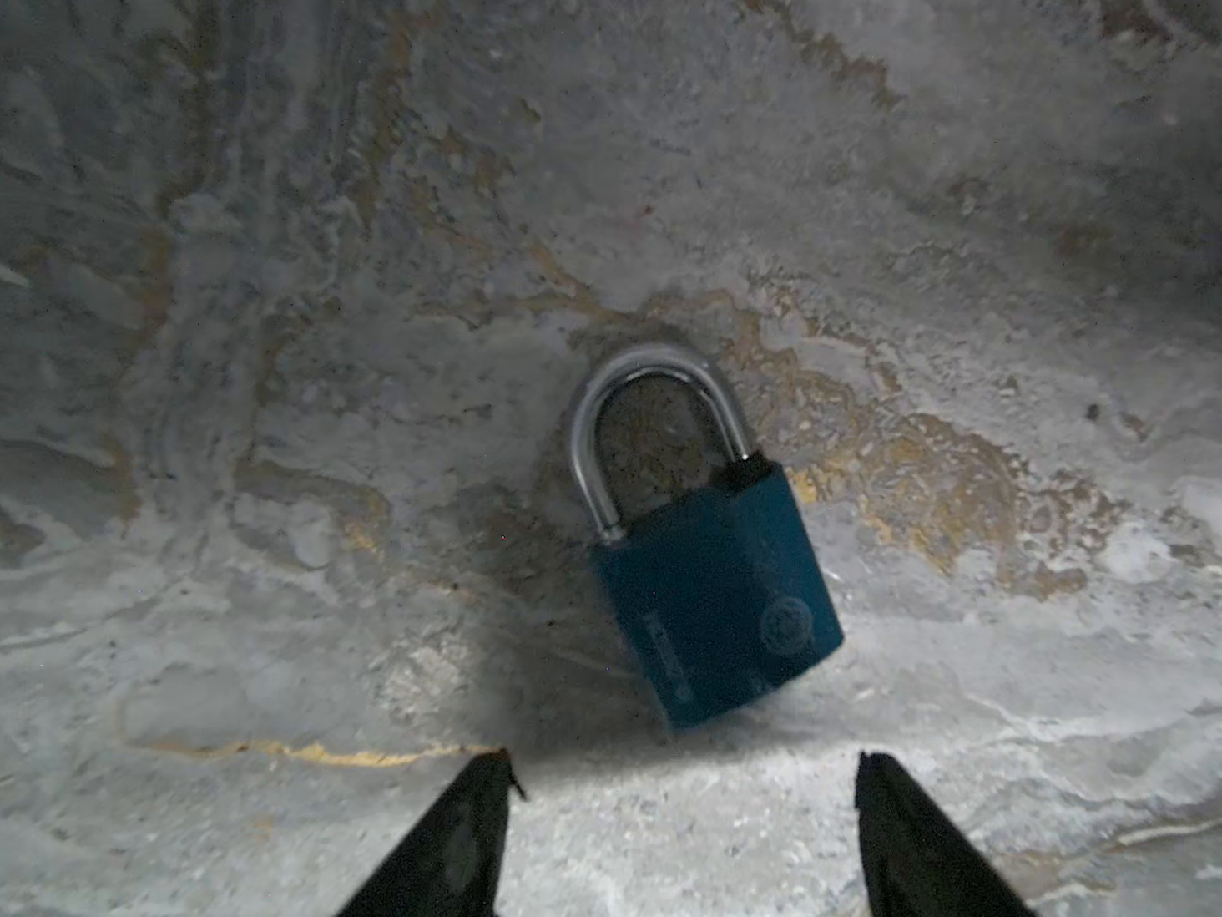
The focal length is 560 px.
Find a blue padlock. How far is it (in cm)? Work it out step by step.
Pixel: (708, 572)
Edge pixels: (621, 352), (761, 695)
Size in pixels = √((761 - 621)² + (695 - 352)²) = 370 px
Real size ≈ 6.3 cm
Depth = focal length · real size / size in pixels = 560 · 6.3 / 370 = 9.5 cm
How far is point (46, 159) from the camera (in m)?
0.09
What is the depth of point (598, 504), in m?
0.10
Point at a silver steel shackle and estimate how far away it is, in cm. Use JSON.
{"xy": [658, 357], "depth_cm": 10.1}
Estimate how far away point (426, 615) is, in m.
0.10
